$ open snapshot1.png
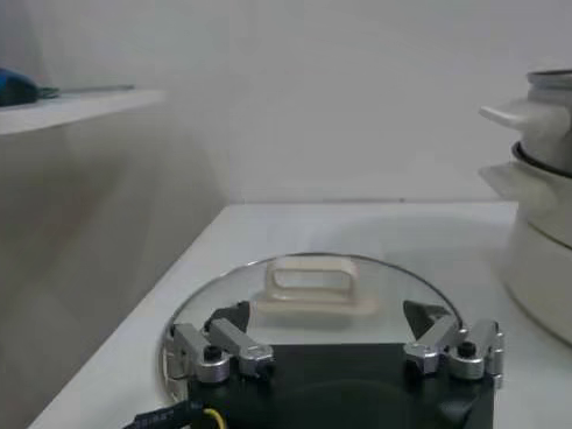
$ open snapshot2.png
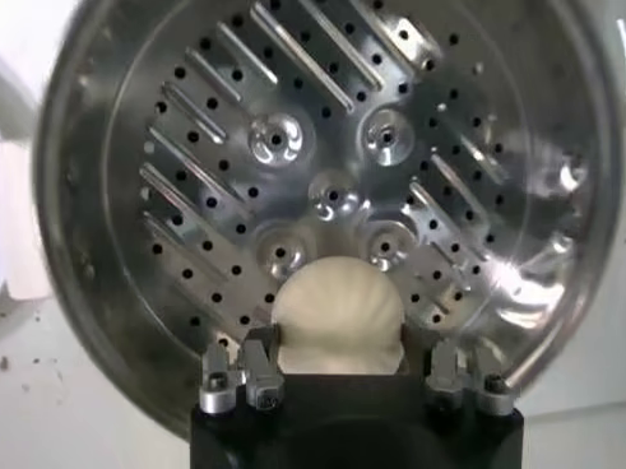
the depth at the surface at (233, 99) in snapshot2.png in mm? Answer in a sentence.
Its depth is about 255 mm.
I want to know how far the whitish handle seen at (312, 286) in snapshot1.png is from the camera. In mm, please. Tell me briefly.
Close to 353 mm.
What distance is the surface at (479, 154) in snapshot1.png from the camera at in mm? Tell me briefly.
Somewhere near 637 mm.
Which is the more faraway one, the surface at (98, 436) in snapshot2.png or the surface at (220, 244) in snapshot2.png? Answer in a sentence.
That would be the surface at (98, 436) in snapshot2.png.
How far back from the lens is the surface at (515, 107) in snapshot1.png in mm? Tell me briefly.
About 310 mm from the camera.
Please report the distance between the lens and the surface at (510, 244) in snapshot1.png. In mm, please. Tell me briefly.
About 384 mm from the camera.
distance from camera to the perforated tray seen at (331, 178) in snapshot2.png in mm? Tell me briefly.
Roughly 274 mm from the viewpoint.
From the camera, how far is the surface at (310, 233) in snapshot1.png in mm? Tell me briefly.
584 mm or so.
